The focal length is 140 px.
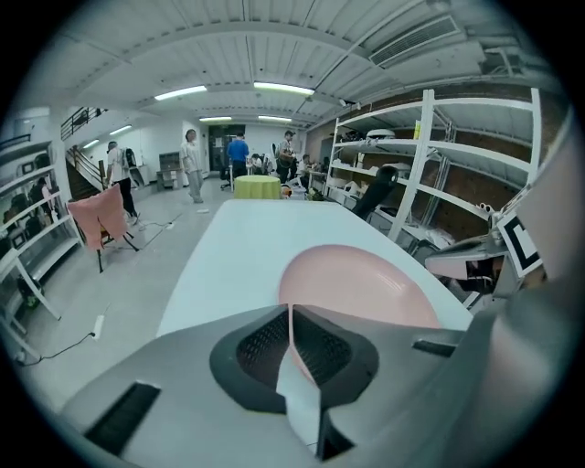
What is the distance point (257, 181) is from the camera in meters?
1.628

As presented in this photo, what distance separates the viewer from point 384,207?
154.3 cm

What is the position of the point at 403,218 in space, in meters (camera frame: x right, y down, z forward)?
(1.182, -0.156, 1.230)

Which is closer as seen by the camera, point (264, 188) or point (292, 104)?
point (264, 188)

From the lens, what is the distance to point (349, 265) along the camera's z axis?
267 millimetres

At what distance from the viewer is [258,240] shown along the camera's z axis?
0.368 m

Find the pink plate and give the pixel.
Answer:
(366, 289)

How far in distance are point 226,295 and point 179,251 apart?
1754mm

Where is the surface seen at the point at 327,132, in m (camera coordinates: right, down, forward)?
(1.283, -3.606, 4.235)

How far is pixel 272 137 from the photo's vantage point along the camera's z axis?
5677mm

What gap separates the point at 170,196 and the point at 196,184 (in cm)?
163.5

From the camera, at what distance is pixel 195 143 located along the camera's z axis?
233.4 centimetres

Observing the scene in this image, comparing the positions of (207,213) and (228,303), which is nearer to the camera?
(228,303)

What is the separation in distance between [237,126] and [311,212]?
23.835 feet

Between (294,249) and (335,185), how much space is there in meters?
2.770

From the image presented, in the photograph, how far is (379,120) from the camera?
1.555m

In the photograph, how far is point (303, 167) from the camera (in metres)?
4.196
